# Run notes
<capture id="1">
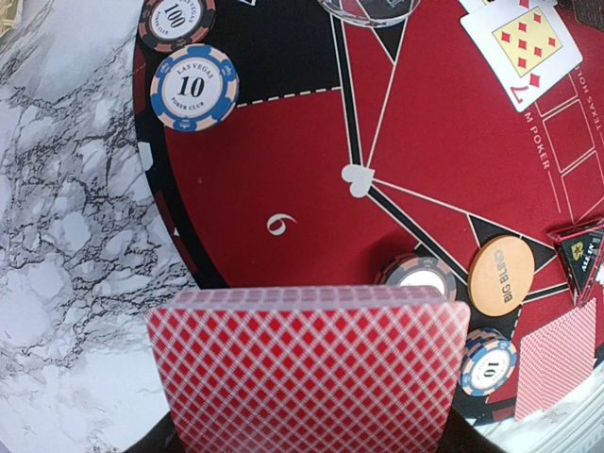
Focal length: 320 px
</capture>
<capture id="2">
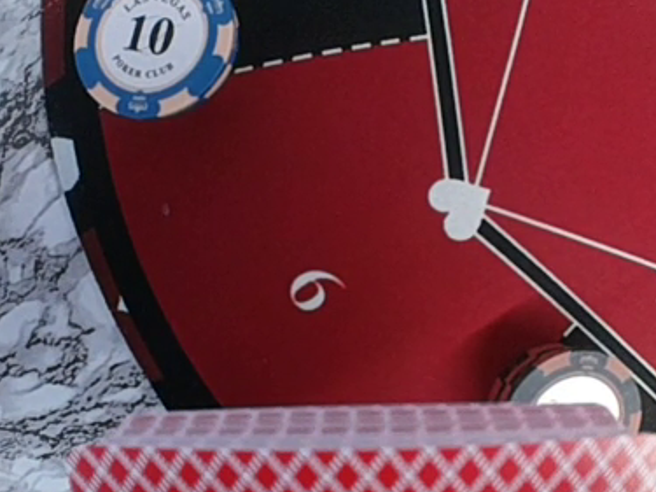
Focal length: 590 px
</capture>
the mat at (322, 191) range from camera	150mm
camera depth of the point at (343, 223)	151mm
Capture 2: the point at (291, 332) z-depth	153mm
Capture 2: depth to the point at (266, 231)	151mm
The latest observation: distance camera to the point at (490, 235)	150mm
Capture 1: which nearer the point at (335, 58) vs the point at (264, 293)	the point at (264, 293)
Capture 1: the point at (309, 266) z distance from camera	156mm
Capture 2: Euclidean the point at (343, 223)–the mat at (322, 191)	10mm
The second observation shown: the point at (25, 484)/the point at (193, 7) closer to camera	the point at (193, 7)
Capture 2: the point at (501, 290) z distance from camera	151mm
